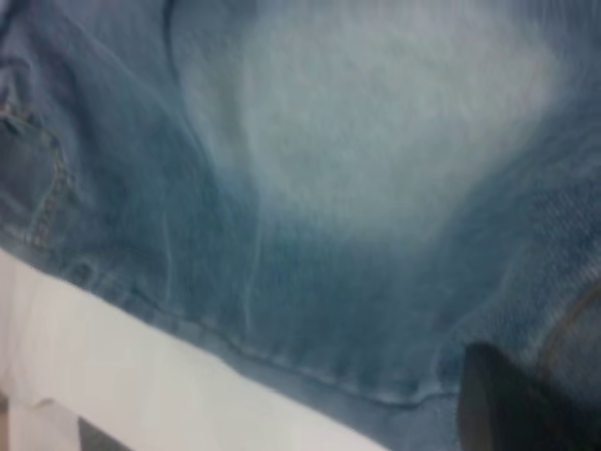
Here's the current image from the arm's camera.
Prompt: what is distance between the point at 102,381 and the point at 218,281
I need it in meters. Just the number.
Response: 0.160

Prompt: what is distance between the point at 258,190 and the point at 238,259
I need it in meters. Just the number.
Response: 0.040

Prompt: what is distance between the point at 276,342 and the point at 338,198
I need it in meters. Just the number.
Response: 0.077

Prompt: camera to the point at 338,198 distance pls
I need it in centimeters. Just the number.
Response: 23.1

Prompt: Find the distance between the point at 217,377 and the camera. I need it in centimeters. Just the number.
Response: 31.3

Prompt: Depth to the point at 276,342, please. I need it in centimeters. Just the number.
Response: 26.4

